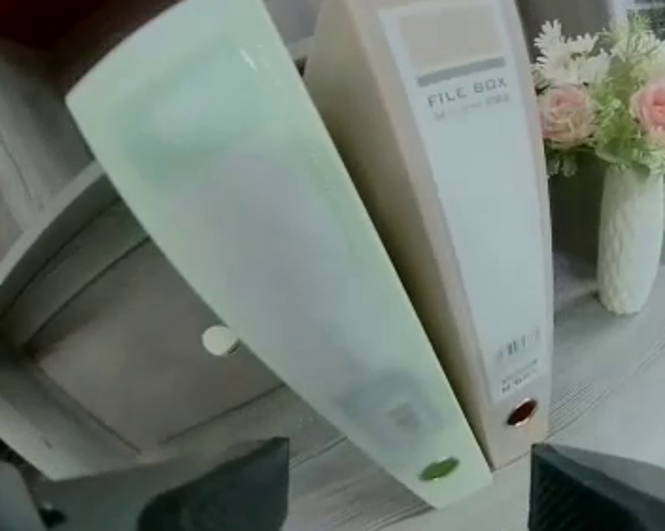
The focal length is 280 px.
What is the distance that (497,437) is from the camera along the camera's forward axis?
0.15 m

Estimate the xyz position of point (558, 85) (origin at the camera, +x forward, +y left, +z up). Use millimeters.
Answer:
(161, -161, 148)

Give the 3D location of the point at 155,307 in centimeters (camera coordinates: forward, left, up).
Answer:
(36.2, 23.3, -4.7)

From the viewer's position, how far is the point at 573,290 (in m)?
0.30

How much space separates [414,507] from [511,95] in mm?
297

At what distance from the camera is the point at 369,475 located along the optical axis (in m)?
0.24

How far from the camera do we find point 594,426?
15.9cm

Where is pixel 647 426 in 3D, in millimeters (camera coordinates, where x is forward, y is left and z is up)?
(126, -268, -135)

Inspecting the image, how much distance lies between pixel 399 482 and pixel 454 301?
0.22 m

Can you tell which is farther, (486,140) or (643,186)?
(643,186)

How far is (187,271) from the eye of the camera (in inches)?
3.40

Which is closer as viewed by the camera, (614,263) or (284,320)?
(284,320)

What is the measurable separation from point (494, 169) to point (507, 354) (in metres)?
0.10

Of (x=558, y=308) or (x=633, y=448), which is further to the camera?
(x=558, y=308)

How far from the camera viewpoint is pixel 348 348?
102mm

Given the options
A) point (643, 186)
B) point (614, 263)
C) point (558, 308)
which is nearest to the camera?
point (643, 186)

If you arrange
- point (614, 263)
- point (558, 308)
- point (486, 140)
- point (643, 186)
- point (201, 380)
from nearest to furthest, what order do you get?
point (486, 140) → point (643, 186) → point (614, 263) → point (558, 308) → point (201, 380)

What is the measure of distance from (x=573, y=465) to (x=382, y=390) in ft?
0.26

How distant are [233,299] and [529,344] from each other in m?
0.14

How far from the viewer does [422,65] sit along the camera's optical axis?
77 mm

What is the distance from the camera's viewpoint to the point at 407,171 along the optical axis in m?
0.09

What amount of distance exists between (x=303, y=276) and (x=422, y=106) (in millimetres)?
64

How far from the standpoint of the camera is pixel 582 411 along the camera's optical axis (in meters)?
0.18
